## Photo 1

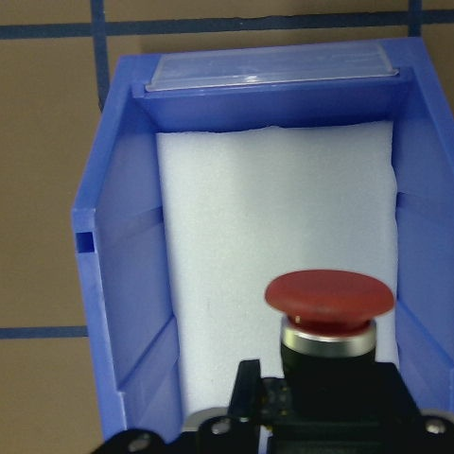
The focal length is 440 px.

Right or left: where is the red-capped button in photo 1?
right
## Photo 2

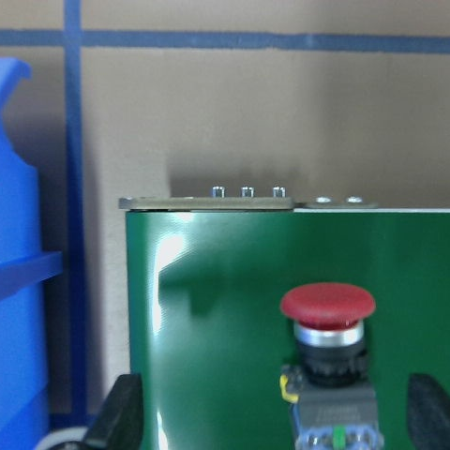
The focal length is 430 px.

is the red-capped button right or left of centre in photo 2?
right
